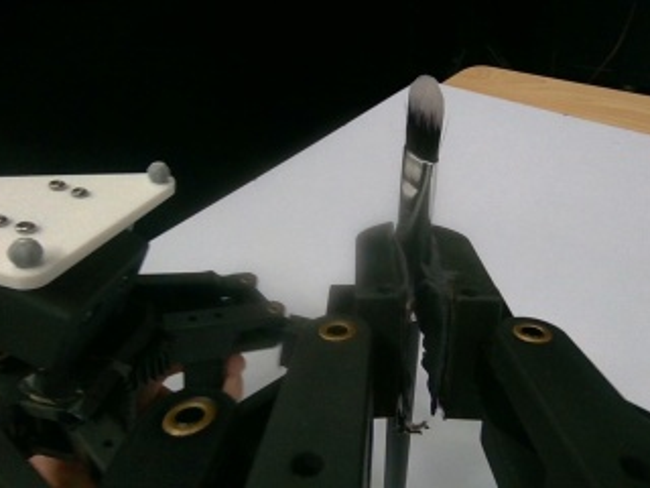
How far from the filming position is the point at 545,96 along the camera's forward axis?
0.47 metres

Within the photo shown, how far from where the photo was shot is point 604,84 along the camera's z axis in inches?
51.61

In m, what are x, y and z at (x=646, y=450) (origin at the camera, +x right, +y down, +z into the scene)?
(0.036, 0.023, 0.047)

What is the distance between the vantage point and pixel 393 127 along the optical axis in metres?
0.47

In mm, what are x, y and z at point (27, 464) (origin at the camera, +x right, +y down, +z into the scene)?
(-80, 60, 126)

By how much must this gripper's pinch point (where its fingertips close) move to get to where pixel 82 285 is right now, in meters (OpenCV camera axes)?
(-0.090, 0.006, 0.026)

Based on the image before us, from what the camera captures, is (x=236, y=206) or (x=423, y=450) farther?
(x=236, y=206)

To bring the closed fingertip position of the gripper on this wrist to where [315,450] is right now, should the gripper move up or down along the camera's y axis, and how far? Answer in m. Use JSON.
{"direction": "down", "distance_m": 0.017}

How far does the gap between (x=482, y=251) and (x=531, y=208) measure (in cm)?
5.7

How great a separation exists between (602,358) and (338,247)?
201 millimetres

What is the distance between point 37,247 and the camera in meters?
0.12

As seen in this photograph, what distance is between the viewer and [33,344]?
133 millimetres

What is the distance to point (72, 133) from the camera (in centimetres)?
69.5

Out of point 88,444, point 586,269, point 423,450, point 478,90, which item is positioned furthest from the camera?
point 478,90

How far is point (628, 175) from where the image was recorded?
1.048ft

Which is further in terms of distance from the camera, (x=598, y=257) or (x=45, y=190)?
(x=598, y=257)

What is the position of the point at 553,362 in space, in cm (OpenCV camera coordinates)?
(3.3, 1.7, 6.1)

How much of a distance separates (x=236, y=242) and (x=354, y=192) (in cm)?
11.6

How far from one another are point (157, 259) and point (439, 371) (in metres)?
0.38

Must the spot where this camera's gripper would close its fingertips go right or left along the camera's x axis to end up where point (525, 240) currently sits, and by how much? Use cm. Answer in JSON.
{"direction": "right", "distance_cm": 12.4}

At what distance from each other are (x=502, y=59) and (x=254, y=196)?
123.9cm

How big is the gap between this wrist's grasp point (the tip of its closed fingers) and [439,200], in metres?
0.27

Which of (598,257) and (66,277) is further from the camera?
(598,257)

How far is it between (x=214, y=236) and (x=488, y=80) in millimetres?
382

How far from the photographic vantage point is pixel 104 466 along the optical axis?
13.1 cm

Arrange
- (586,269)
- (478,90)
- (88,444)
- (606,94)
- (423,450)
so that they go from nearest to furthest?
(88,444), (423,450), (586,269), (606,94), (478,90)

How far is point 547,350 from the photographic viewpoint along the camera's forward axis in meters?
0.06
